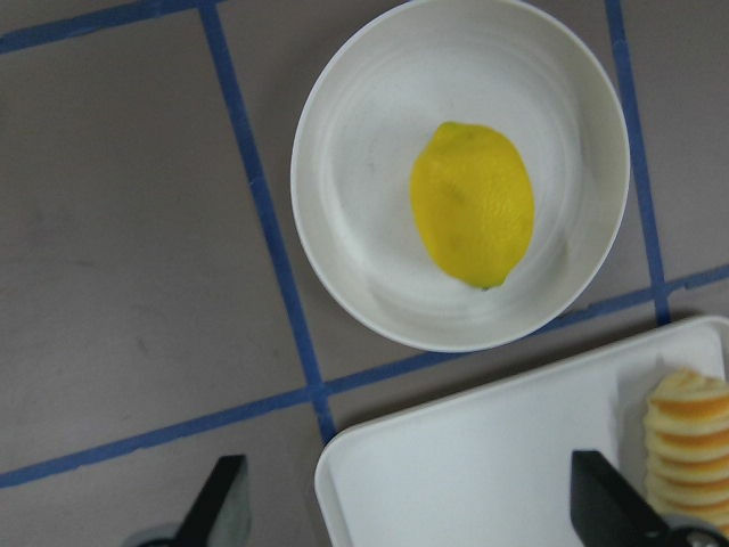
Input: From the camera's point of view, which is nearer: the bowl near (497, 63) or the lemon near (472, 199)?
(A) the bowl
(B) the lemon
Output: B
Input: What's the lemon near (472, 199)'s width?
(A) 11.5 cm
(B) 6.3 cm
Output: B
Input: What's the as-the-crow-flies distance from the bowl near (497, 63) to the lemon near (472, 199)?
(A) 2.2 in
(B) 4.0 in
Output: B
